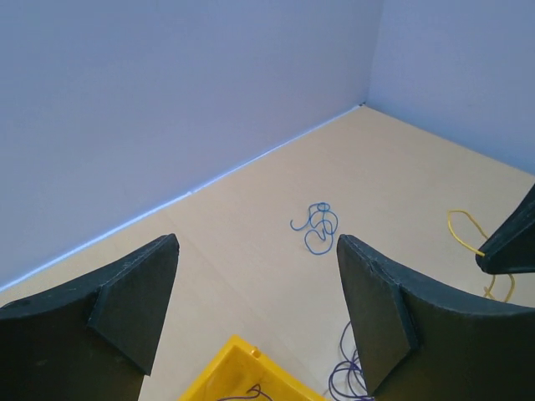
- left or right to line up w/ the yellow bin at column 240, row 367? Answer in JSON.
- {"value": "left"}
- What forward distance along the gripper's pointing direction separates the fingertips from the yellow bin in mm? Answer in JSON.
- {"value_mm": 7}
